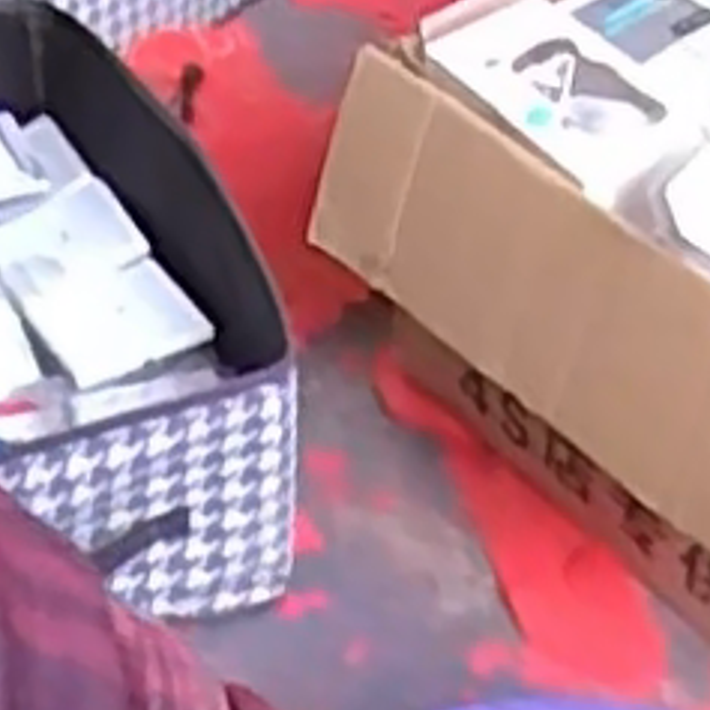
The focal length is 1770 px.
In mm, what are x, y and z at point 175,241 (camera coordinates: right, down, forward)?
(-112, -72, 1126)

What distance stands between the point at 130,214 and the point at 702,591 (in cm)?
44.1

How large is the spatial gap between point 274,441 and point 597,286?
0.664 ft

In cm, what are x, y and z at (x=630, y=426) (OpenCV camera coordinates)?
(13.9, 3.6, 88.9)

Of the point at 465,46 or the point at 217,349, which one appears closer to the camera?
the point at 465,46

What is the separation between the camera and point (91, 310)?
115.0cm

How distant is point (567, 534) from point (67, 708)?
2.686 ft

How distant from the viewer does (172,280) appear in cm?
112.9

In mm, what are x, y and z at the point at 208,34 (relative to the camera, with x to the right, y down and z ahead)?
(-126, -277, 1537)

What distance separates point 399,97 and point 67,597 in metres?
0.69

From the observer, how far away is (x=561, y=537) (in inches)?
42.97

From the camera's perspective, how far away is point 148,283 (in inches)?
44.73

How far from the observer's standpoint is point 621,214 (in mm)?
877

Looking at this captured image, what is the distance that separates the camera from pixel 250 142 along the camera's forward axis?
1.46 metres

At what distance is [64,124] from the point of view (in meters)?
1.22

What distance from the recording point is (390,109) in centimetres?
96.9

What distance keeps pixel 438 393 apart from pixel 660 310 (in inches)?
13.05

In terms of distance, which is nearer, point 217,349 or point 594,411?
point 594,411

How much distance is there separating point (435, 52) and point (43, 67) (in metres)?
0.36

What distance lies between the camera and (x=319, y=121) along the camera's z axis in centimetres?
141.5
